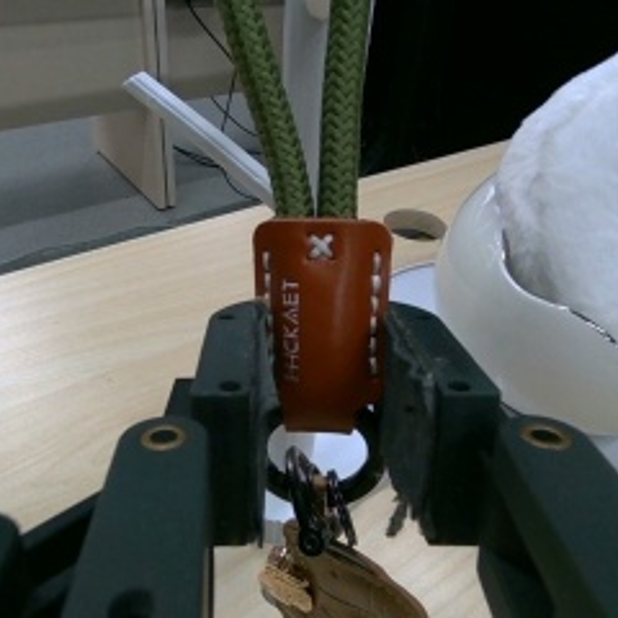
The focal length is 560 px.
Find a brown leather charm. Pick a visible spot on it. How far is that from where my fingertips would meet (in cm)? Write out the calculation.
Where the fingertips would meet: pixel (323, 346), depth ≈ 11.4 cm
Brown leather charm: pixel (318, 256), depth ≈ 9.8 cm
Ahead = object depth − fingertip depth = 9.8 − 11.4 = -1.6 cm
Right of the fingertips ≈ -0.2 cm
Down from the fingertips ≈ -1.7 cm
Total distance = √(ahead² + right² + down²) = √((-1.6)² + (-0.2)² + (-1.7)²) = 2.3 cm
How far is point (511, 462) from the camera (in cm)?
6.6
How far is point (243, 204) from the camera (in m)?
1.795
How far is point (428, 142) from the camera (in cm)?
126.1
